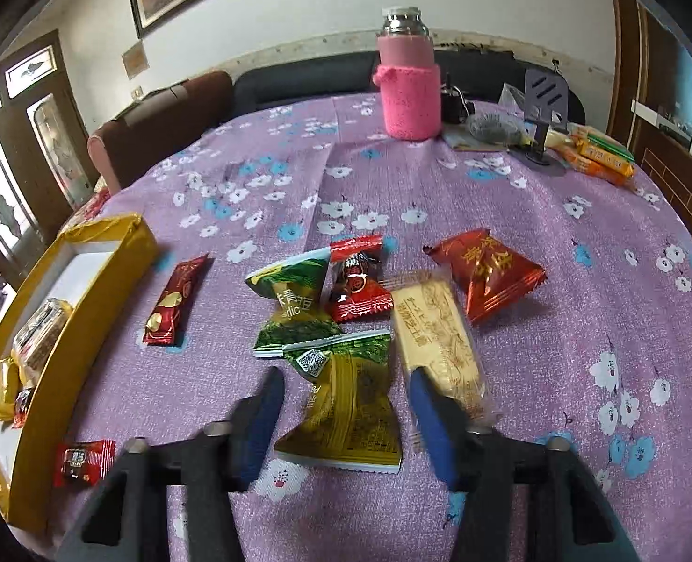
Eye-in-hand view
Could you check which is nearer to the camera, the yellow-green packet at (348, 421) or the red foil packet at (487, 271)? The yellow-green packet is the nearer one.
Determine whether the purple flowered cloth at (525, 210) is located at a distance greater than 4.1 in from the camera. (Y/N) Y
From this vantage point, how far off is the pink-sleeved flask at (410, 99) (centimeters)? Roughly 29.3 cm from the viewpoint.
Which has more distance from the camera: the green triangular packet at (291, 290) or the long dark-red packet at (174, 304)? the long dark-red packet
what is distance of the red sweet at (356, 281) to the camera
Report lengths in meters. Depth: 0.164 m.
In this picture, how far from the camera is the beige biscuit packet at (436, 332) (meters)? Approximately 0.138 m.
